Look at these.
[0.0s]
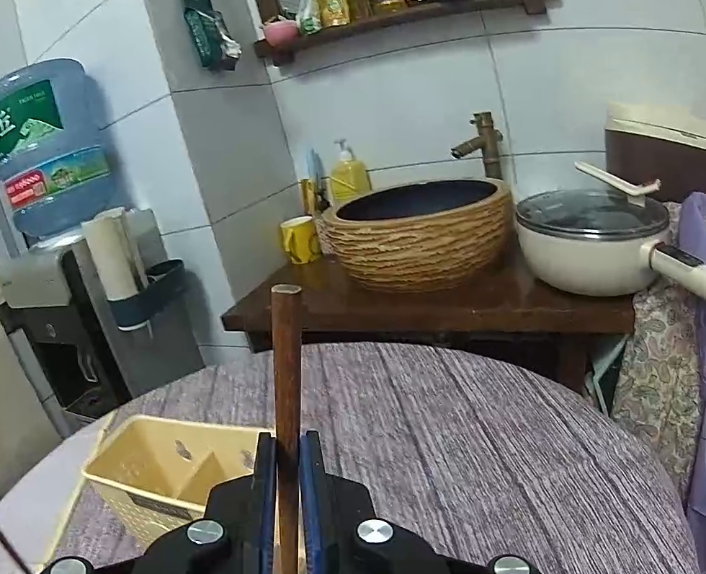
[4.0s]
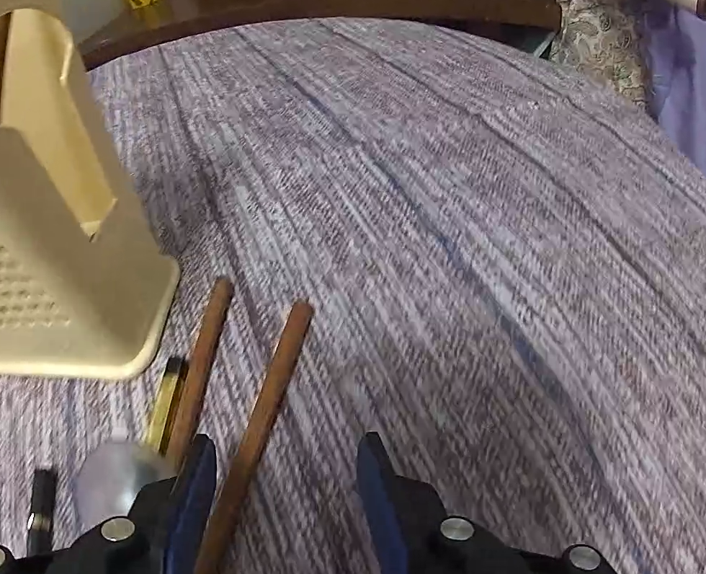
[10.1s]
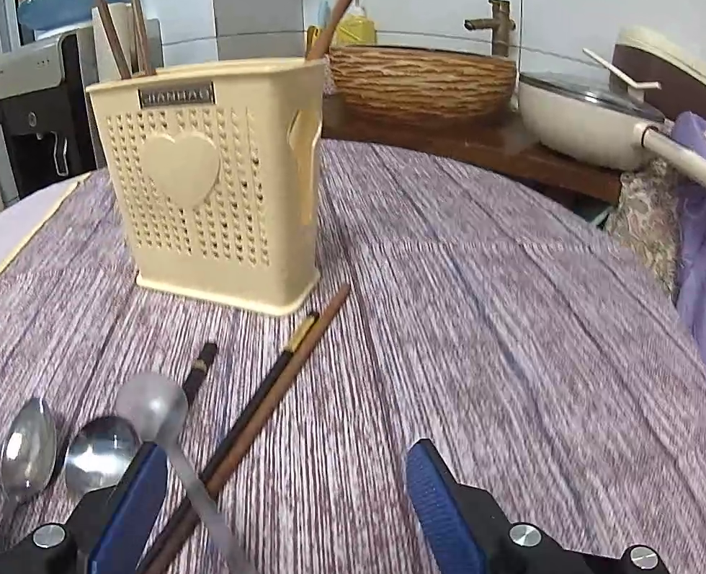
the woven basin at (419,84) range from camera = 0.705 metres
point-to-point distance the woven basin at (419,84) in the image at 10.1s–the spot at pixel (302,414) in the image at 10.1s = 0.656 metres
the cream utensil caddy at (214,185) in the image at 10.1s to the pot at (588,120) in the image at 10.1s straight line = 0.603 metres
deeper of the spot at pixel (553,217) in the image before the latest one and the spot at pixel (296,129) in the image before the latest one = The spot at pixel (296,129) in the image before the latest one
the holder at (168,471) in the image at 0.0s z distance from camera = 0.308 metres
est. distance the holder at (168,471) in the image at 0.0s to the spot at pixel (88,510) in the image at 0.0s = 0.210 metres
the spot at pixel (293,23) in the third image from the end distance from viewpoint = 0.959 metres
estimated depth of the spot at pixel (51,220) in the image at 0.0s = 0.777 metres
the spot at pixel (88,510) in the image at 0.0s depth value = 0.397 metres
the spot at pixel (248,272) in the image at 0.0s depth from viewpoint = 1.007 metres
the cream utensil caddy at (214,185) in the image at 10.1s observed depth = 0.243 metres
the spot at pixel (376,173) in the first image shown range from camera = 1.141 metres
